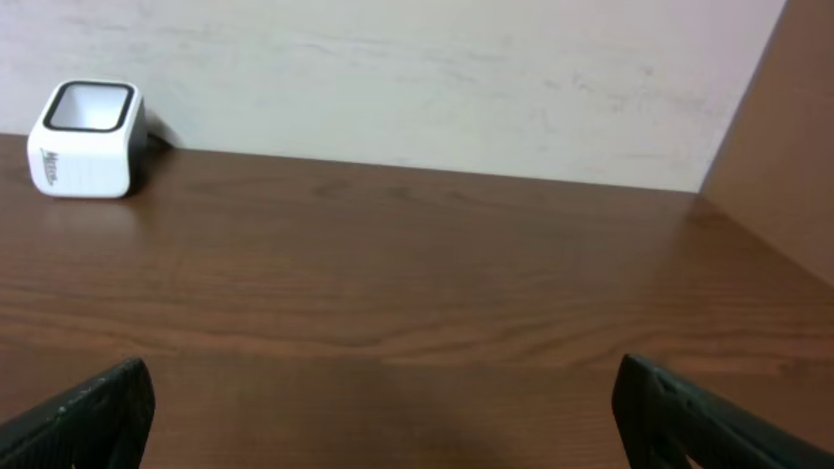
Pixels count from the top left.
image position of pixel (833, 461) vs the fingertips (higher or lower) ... Lower
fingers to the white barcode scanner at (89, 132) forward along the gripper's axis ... 13.8 in
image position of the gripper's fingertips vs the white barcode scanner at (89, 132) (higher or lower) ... Lower
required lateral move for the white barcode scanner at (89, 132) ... Left
